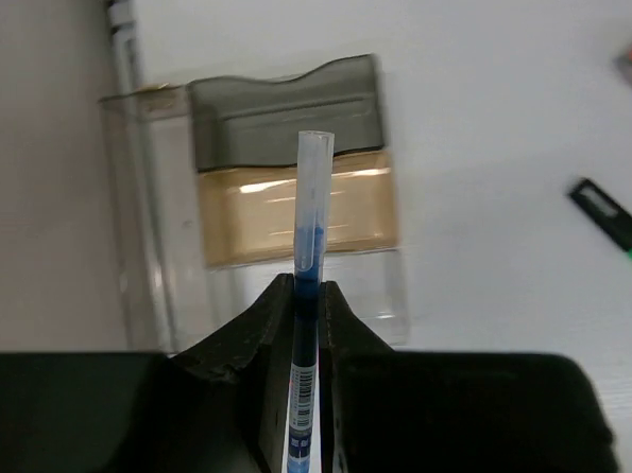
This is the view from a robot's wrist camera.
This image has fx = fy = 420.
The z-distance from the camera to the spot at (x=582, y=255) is 378 millimeters.
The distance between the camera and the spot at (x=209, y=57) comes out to 416 millimeters.
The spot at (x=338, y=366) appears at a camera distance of 33 millimeters.
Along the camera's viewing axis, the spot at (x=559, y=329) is 379 millimeters out.
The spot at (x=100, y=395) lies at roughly 32 millimeters from the camera.
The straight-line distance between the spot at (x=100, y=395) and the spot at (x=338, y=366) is 18 millimeters.
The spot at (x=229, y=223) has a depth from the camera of 412 millimeters.
